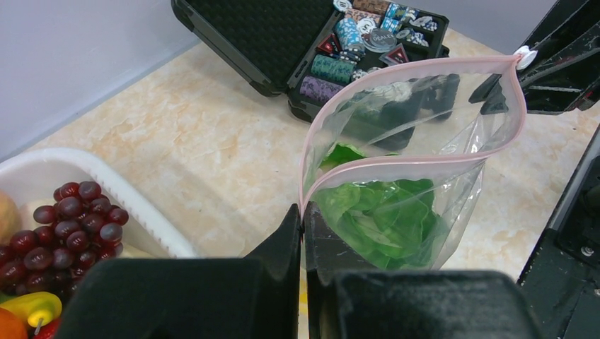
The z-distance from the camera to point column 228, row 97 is 568 mm.
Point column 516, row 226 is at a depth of 446 mm.
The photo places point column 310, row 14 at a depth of 592 mm.
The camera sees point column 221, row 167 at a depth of 494 mm.
